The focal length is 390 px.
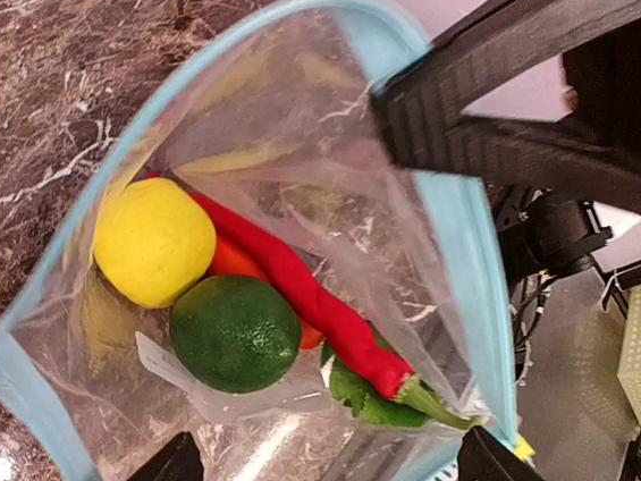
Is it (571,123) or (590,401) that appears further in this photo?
(590,401)

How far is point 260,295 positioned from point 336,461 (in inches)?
7.03

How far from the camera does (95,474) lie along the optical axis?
0.208 m

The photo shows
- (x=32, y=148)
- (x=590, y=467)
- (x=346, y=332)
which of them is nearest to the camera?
(x=346, y=332)

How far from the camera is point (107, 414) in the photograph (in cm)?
22.9

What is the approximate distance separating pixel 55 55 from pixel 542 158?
428mm

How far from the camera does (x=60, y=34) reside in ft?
1.020

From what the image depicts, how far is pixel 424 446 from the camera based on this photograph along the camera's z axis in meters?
0.319

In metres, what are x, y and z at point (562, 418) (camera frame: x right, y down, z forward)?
(0.321, 0.234, 0.410)

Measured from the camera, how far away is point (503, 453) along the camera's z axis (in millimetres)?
72

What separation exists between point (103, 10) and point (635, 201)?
1.612ft

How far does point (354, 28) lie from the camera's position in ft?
0.214

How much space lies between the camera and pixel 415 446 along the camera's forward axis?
31.5 cm

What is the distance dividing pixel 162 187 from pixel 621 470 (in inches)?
30.04

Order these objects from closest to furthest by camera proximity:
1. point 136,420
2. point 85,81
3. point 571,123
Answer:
point 571,123
point 136,420
point 85,81

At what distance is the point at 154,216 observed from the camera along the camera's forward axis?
20.0cm

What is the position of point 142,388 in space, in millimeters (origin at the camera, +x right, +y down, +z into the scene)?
(-129, 106, 247)

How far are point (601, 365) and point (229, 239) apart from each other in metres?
0.594

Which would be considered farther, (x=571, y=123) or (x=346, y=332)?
(x=346, y=332)

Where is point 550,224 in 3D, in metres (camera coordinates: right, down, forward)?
(0.228, -0.017, 0.339)

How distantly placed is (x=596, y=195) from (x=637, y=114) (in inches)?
0.87

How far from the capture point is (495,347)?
0.103 m

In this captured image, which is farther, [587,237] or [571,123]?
[587,237]
